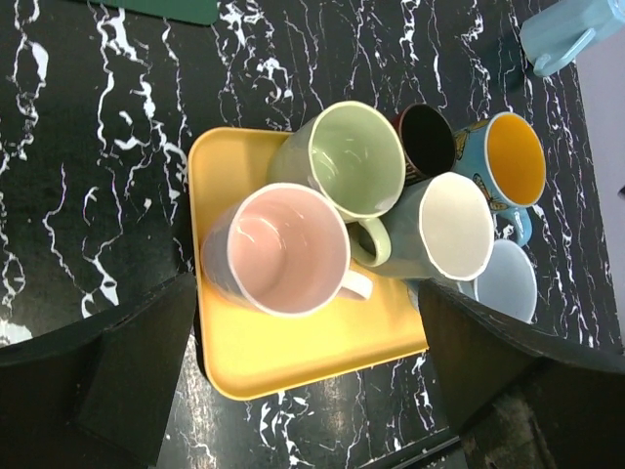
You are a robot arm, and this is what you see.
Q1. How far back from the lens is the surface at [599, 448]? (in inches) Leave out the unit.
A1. 2.4

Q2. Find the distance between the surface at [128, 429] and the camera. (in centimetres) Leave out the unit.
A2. 9.3

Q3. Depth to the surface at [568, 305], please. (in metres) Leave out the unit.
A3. 0.552

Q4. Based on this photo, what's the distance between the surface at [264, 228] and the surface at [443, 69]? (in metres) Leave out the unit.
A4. 0.325

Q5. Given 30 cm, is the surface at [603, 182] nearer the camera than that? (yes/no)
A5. no

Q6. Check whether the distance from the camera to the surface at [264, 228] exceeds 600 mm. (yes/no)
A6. no

